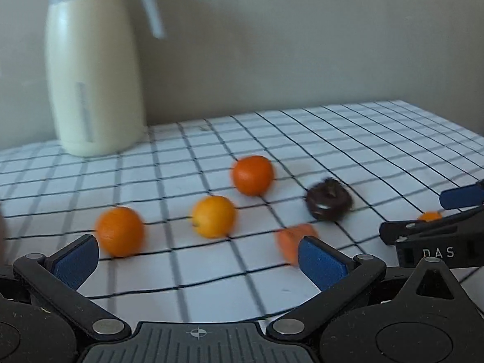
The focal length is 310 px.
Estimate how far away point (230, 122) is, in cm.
51.3
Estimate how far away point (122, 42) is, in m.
0.380
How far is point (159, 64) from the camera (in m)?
0.506
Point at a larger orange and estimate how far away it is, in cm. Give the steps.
Location: (120, 227)
Endpoints: (119, 206), (119, 257)
Span in pixels = 257 - 206 = 51 px
Real span ≈ 3.9 cm
Depth = focal length × real span / span in pixels = 310 × 3.9 / 51 = 23.7 cm
